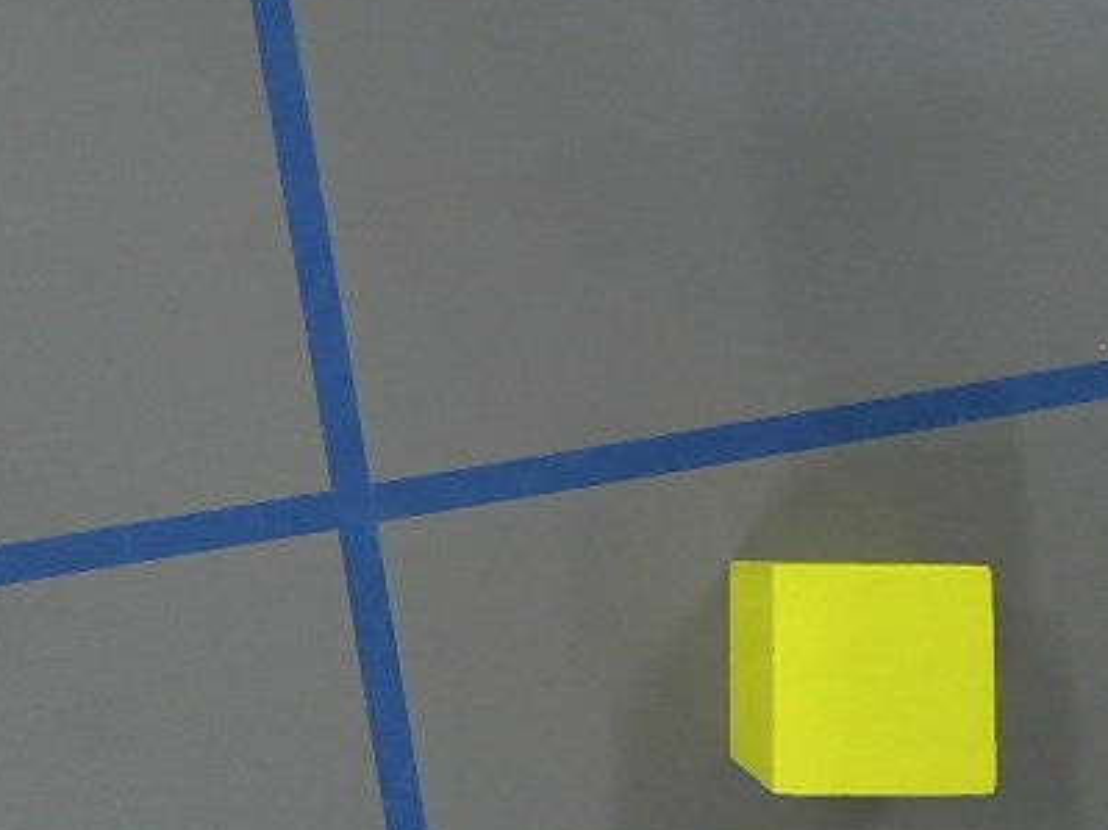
The yellow block at (865, 681) measures 6.0 centimetres across.
The distance from the camera to the yellow block at (865, 681) is 28.3 centimetres.
